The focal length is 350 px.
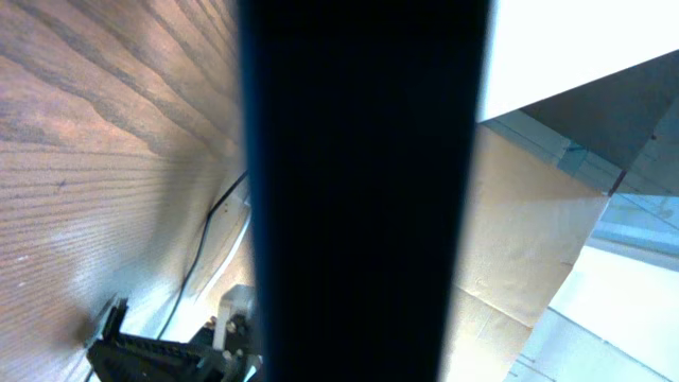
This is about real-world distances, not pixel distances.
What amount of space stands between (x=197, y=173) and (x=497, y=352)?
1014mm

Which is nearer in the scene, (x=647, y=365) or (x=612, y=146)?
(x=612, y=146)

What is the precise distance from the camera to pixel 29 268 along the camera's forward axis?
0.502ft

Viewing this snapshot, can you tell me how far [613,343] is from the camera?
2.651 m

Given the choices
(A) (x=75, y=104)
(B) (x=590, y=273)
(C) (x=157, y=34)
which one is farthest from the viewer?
(B) (x=590, y=273)

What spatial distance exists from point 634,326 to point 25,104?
327.1 centimetres

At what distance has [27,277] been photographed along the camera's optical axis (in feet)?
0.507

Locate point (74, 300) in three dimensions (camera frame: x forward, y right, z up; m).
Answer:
(0.206, -0.162, -0.066)

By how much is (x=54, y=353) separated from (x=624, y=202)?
10.936 ft

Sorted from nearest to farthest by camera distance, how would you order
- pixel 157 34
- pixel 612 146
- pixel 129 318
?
pixel 157 34
pixel 129 318
pixel 612 146

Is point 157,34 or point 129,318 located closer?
point 157,34

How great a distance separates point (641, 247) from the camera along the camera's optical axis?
7.175 feet

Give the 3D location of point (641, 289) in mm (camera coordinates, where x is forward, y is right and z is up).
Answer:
(2227, 1953, -641)

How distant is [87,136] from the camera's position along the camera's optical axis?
14.1cm

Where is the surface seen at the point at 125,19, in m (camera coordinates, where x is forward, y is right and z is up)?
(0.126, -0.080, 0.064)

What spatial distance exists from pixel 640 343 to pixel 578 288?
22.75 inches

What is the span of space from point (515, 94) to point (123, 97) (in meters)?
0.755

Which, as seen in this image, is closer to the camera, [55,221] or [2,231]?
[2,231]

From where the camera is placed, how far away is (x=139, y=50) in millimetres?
142

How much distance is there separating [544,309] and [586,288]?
2403 mm

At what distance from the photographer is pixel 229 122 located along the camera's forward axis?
11.33 inches

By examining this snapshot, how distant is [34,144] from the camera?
120mm

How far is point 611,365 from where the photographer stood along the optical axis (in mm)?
2707
